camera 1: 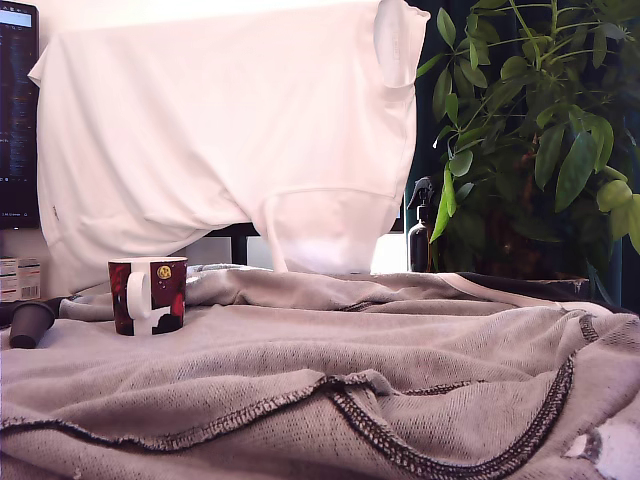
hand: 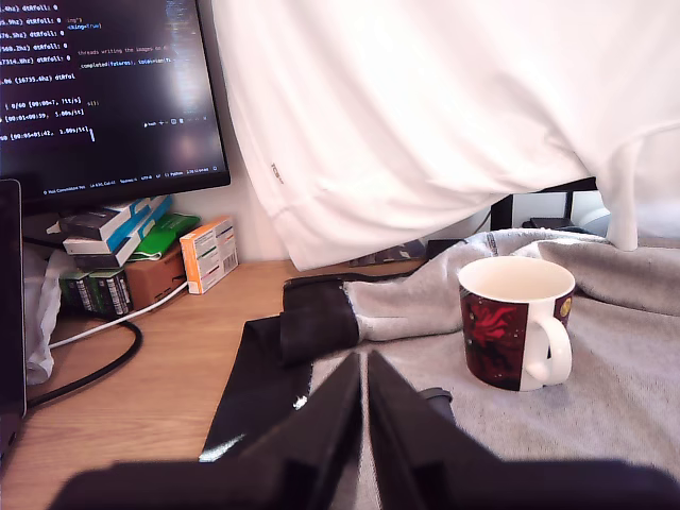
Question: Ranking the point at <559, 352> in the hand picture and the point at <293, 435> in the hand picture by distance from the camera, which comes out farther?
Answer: the point at <559, 352> in the hand picture

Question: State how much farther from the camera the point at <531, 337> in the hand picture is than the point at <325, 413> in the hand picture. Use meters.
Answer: ~0.251 metres

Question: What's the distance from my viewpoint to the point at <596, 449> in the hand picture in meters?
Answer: ~0.310 metres

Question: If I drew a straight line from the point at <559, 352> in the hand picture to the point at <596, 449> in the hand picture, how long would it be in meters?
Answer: ~0.064 metres

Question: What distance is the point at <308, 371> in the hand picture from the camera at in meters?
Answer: ~0.424 metres

